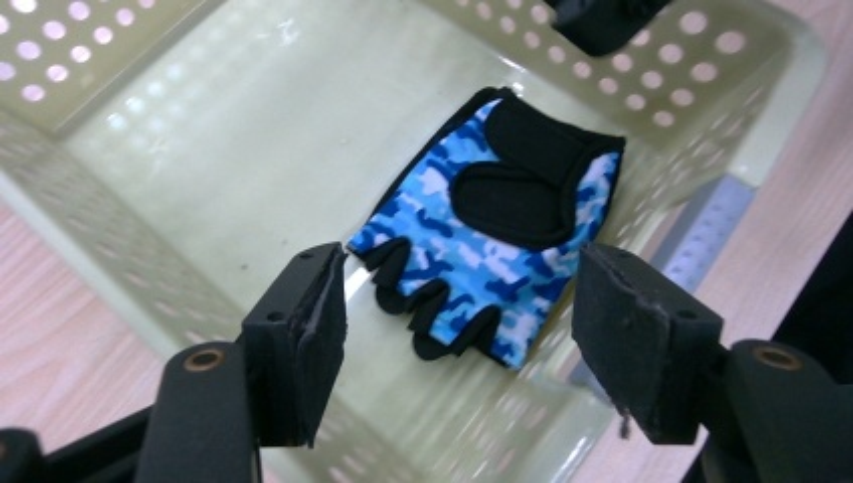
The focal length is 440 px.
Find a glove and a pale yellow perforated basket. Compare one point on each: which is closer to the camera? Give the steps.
Glove: pixel (489, 212), depth: about 19.4 cm
Pale yellow perforated basket: pixel (214, 125), depth: about 23.9 cm
Comparison: 19.4 < 23.9
Answer: glove
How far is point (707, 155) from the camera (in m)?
0.16
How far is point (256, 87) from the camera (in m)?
0.24
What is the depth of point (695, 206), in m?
0.14
